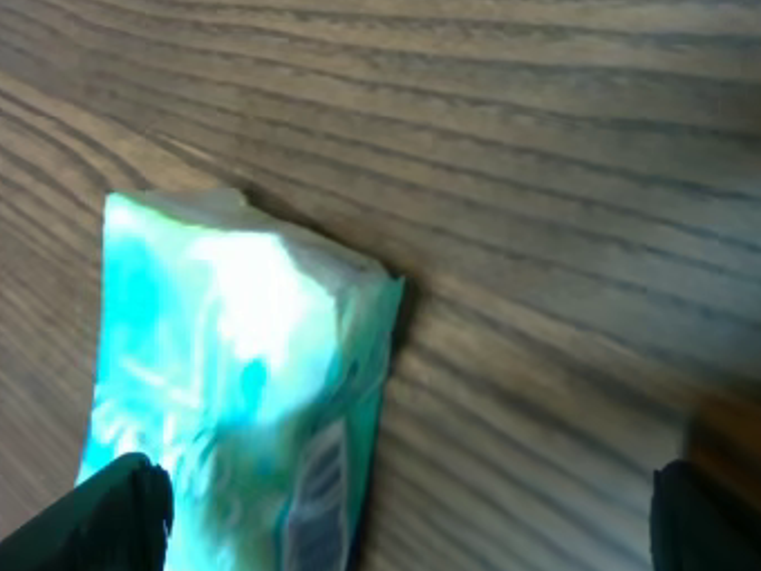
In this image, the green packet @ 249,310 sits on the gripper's left.
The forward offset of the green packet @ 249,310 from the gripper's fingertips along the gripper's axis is 0.018 m.
